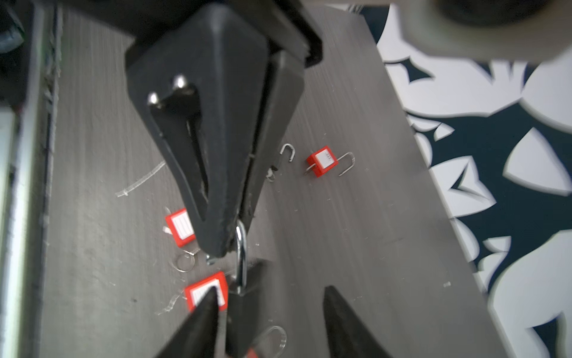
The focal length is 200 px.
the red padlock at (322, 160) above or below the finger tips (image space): above
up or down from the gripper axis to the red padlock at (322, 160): down
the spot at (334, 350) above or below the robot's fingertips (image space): below
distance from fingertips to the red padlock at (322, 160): 29cm
